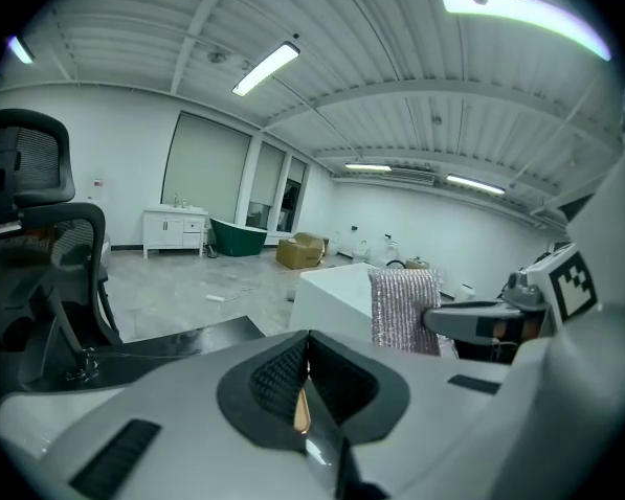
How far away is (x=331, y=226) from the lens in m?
5.493

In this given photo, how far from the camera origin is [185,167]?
2.197 meters

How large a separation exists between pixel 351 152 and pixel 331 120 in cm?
111.2

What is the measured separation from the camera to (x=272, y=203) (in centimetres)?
397.1

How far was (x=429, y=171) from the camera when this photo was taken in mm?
3098

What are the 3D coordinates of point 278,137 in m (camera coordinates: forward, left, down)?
(3.144, 0.744, -2.579)

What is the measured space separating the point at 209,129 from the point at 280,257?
2911 mm

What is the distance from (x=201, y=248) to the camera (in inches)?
93.68

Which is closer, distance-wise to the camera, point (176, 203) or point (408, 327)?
point (408, 327)

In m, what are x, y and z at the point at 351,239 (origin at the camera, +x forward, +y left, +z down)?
(5.067, -1.258, -0.360)

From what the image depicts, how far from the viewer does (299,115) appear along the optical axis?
2182 millimetres

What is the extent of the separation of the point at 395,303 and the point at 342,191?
5.481 metres

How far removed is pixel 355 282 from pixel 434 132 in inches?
106.74

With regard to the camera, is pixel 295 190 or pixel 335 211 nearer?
pixel 295 190

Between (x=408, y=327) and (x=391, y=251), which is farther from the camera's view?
(x=391, y=251)

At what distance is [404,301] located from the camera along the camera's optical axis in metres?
0.163

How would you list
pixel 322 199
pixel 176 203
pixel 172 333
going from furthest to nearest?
pixel 322 199 > pixel 176 203 > pixel 172 333

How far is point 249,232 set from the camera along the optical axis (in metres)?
2.855

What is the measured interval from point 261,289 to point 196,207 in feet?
6.616

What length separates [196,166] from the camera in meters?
2.334

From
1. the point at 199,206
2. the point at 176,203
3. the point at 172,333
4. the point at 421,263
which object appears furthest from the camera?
the point at 421,263

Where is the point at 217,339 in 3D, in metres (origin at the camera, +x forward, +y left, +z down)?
(0.286, 0.209, 0.197)

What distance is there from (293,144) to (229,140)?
154.1 centimetres
